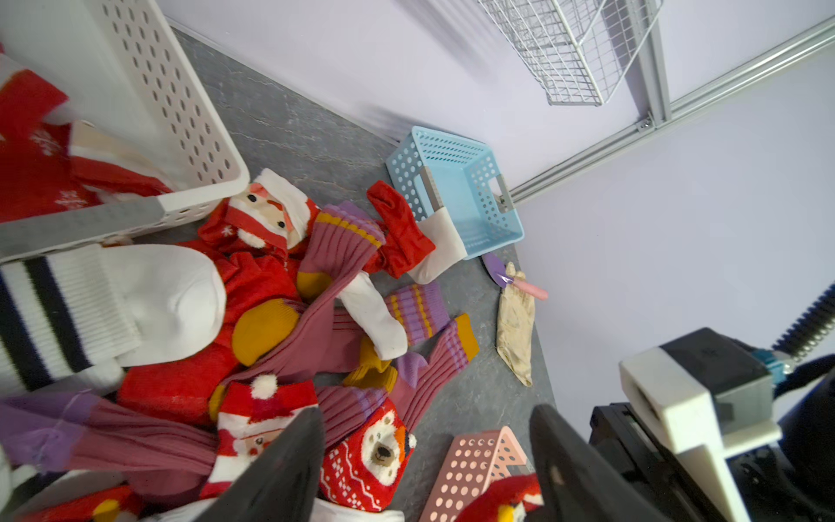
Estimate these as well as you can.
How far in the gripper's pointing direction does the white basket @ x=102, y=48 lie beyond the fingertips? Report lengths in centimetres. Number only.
24.4
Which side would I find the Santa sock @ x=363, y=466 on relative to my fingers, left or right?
left
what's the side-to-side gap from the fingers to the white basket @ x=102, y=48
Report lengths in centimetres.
27.8 left
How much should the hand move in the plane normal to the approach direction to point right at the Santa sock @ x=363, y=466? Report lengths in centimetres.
5.3 left / 19.7 down
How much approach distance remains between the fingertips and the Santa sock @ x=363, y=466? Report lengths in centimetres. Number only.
9.9
